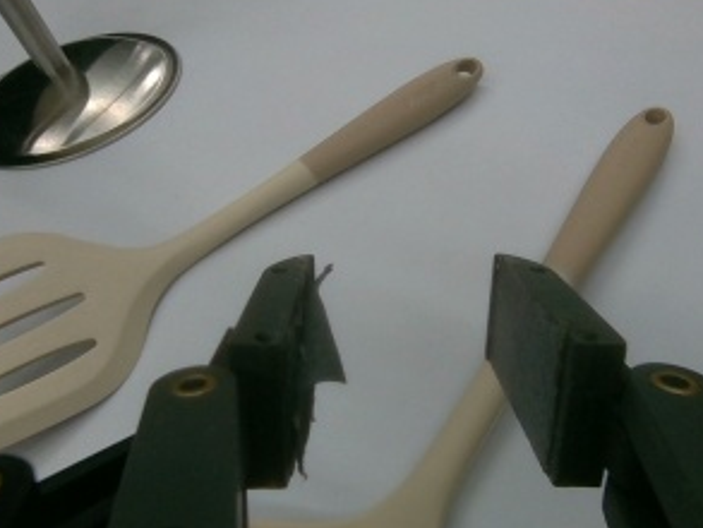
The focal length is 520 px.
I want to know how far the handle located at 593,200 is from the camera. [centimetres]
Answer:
21.8 cm
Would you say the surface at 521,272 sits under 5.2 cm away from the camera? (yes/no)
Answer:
no
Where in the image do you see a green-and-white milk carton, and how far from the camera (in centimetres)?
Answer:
no green-and-white milk carton visible
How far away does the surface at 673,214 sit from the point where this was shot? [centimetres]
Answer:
22.5 cm
